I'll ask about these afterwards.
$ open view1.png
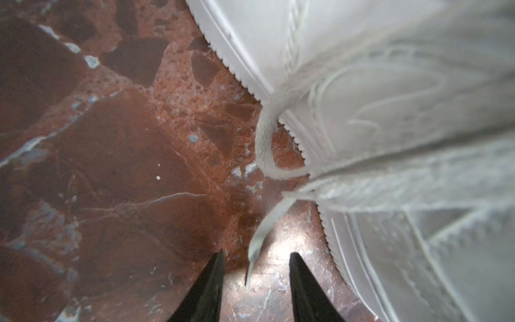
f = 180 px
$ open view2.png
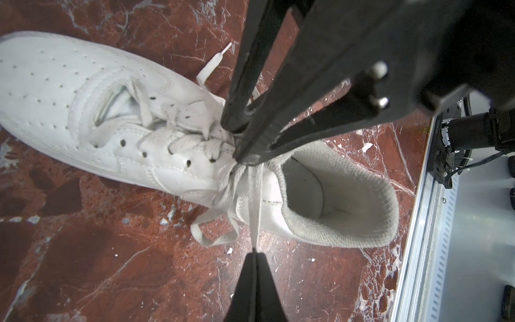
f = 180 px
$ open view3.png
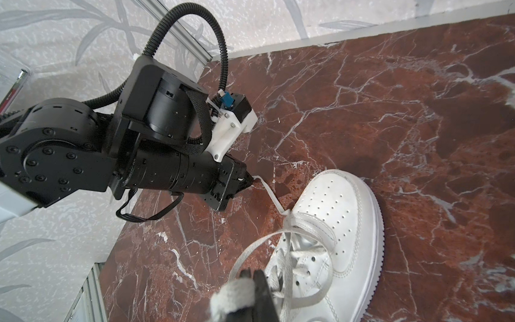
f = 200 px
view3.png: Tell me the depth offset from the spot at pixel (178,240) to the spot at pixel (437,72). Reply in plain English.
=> Just about -6.7 in.
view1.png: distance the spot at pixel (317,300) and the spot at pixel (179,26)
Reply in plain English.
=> 5.3 in or so.
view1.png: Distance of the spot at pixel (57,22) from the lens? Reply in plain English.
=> Depth: 3.4 in.
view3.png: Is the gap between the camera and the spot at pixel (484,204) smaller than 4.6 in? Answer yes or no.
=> no
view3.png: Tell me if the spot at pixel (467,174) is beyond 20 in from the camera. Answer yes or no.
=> no
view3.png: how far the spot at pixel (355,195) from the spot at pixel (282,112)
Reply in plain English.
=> The distance is about 8.6 in.
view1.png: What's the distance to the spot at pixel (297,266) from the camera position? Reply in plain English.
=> Estimated at 3.2 in.
